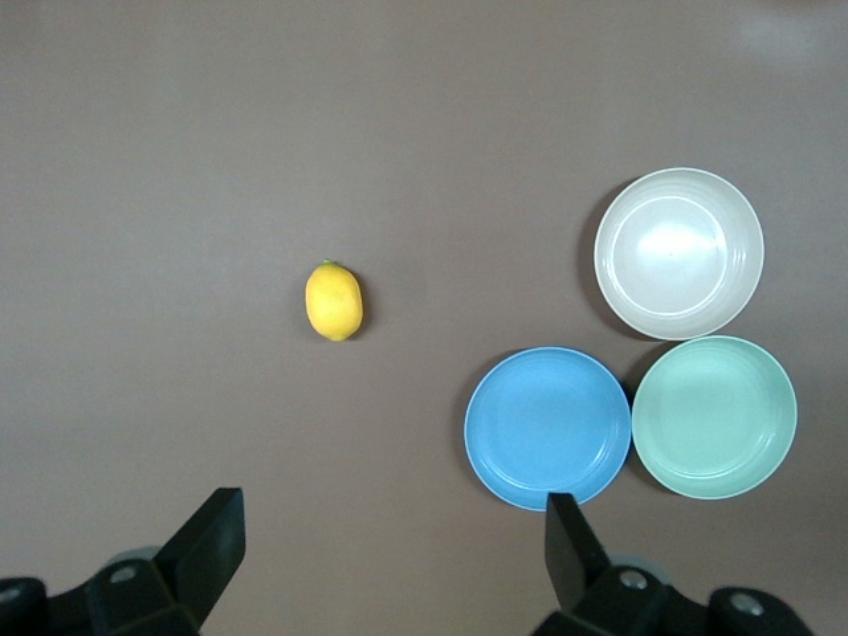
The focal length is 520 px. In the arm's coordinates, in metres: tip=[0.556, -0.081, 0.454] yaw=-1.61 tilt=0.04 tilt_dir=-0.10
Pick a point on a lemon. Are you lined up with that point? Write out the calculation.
Lemon: at (334, 297)
Spot straight below the gripper: (419, 358)
Error right in the picture ≈ -0.090 m
Error up in the picture ≈ 0.075 m
Picture right, in the arm's axes = (cos(yaw), sin(yaw)) = (cos(-1.61), sin(-1.61)) = (-0.039, -0.999)
Picture up, in the arm's axes = (-sin(yaw), cos(yaw)) = (0.999, -0.039)
Move = error right × picture right + error up × picture up = -0.090 × (-0.039, -0.999) + 0.075 × (0.999, -0.039) = (0.078, 0.087) m
New position = tip + move = (0.556, -0.081) + (0.078, 0.087) = (0.634, 0.006) m
Length of the move = √(0.078² + 0.087²) = 0.117 m
Lined up (within 0.02 m)? 0.117 ≥ 0.02, so no
